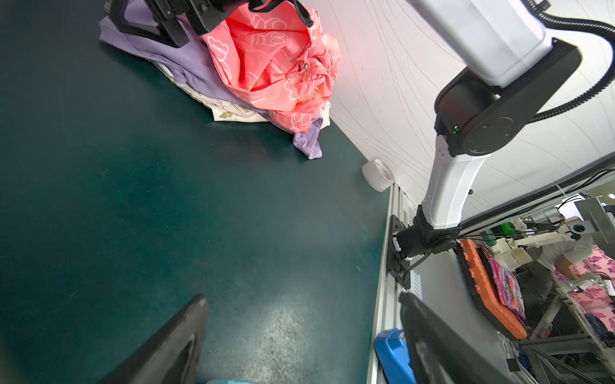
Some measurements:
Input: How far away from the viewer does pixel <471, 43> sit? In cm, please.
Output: The depth is 20.6 cm.
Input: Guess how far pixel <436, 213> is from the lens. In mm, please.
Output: Somewhere near 409 mm.
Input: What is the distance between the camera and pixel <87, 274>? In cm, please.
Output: Around 18.4 cm.
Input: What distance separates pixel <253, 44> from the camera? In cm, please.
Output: Somewhere near 36.7 cm.
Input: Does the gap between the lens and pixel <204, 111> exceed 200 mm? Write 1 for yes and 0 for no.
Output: 1
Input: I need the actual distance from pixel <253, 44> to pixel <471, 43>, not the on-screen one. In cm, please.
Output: Straight line: 31.2 cm.
